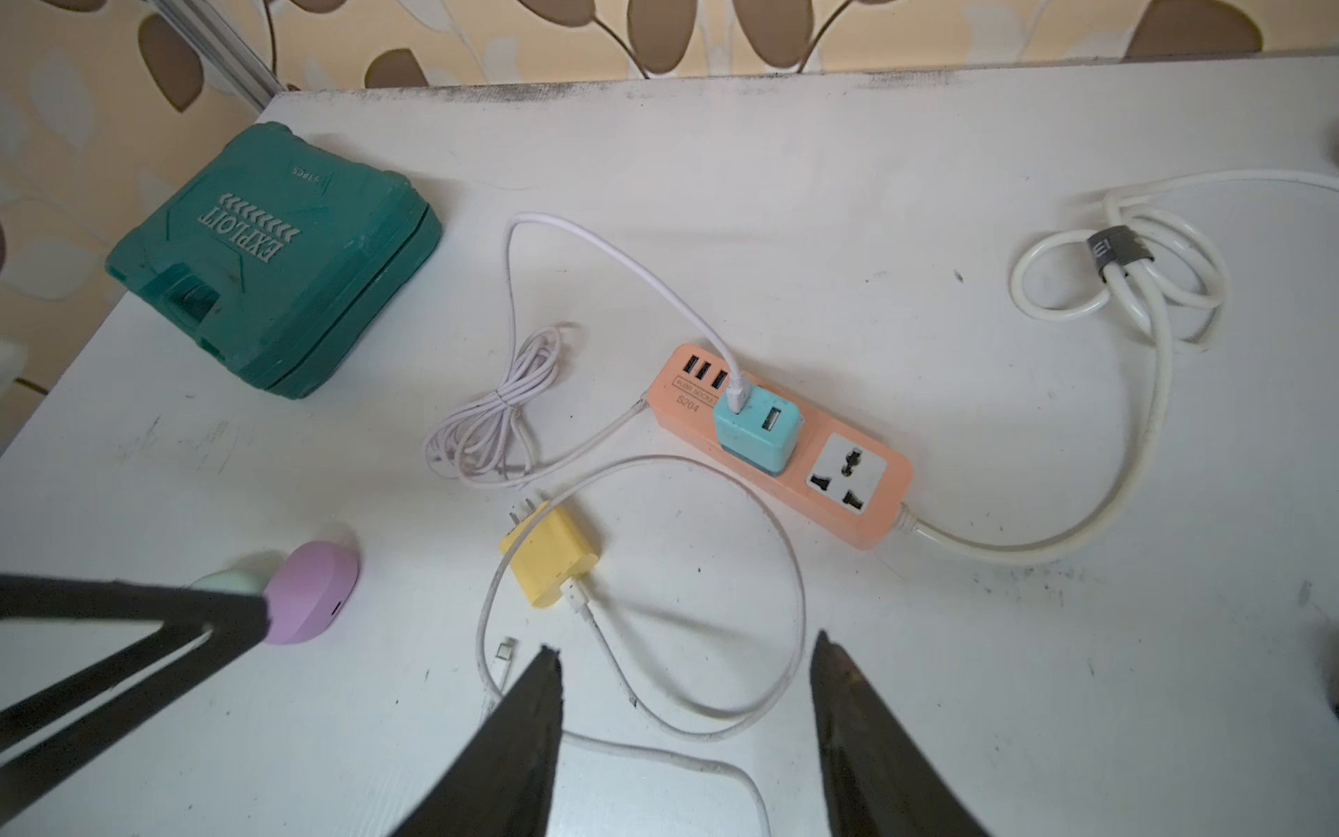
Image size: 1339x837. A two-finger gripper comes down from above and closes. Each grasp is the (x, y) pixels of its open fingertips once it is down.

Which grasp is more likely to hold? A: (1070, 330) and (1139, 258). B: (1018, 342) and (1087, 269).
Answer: A

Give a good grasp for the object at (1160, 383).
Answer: [[1051, 300], [1194, 336]]

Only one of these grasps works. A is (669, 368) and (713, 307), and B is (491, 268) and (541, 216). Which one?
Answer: A

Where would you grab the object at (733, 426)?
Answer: [[688, 367], [723, 322]]

